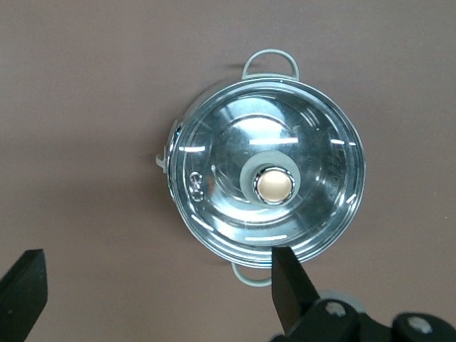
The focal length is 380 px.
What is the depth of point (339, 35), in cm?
58.6
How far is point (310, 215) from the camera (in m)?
0.515
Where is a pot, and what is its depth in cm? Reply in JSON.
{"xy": [266, 178], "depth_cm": 41.8}
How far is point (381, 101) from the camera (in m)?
0.589
